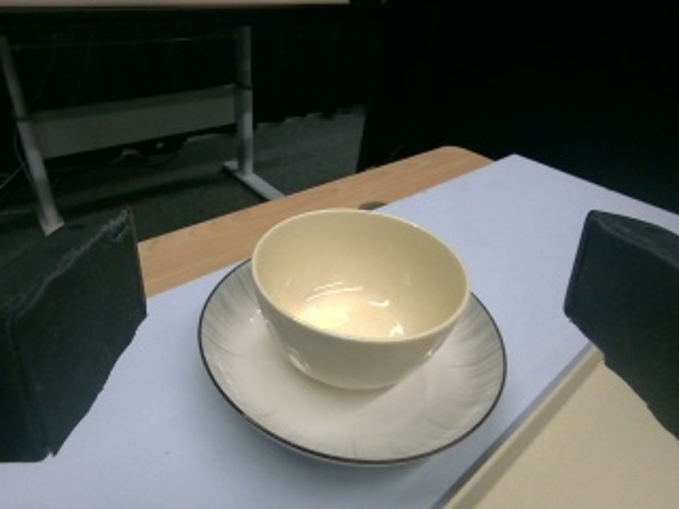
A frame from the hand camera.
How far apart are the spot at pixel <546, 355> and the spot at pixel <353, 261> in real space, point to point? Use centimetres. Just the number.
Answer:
14.6
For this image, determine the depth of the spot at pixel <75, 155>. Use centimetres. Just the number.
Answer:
183.9
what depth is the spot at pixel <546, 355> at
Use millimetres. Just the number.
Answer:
317
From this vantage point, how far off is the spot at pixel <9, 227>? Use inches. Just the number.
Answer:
59.8
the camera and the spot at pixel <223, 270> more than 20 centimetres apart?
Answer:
yes
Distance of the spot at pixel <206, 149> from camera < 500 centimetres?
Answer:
yes
